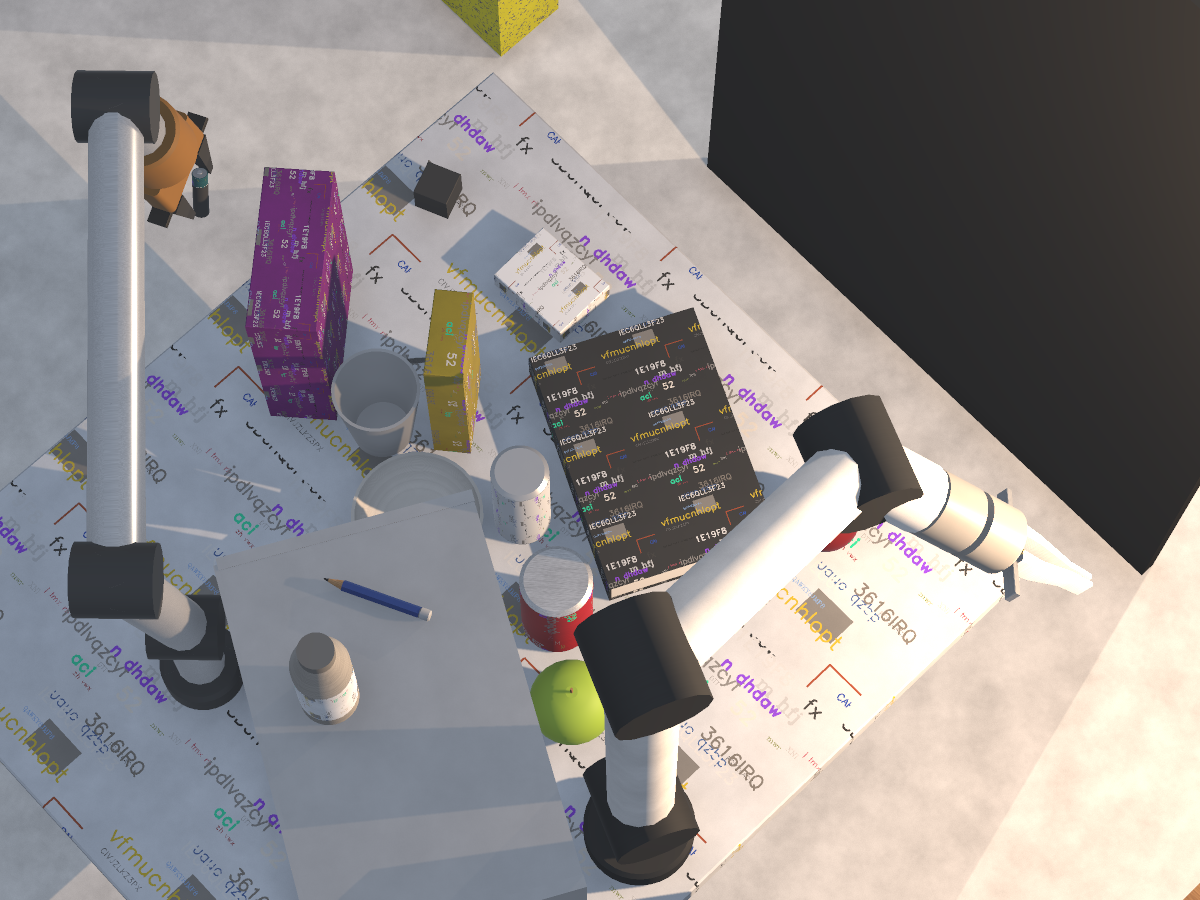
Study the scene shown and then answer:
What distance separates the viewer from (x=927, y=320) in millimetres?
3516

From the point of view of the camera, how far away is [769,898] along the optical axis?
11.225 feet

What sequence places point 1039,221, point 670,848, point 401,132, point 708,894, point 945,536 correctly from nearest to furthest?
point 945,536, point 670,848, point 1039,221, point 708,894, point 401,132

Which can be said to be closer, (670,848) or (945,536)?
(945,536)

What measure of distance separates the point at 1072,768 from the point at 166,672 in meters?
1.231

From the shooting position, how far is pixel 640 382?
2799 millimetres

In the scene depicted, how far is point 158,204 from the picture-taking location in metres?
2.559

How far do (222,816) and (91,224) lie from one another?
24.47 inches

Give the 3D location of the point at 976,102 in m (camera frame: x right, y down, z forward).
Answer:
(0.379, -0.349, 2.998)

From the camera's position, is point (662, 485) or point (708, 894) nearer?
point (662, 485)

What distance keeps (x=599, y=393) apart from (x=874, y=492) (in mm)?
556

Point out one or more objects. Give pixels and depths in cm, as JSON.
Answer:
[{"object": "book", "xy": [647, 448], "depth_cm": 277.7}, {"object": "can", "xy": [555, 597], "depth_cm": 263.7}]

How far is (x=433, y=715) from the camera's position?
7.984 ft

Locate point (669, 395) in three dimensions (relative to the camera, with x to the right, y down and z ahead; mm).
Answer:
(65, -51, 2795)

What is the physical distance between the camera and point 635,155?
3737 mm

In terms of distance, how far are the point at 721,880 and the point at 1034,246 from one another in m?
0.831

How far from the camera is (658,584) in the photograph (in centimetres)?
276.8

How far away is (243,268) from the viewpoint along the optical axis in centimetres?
368.3
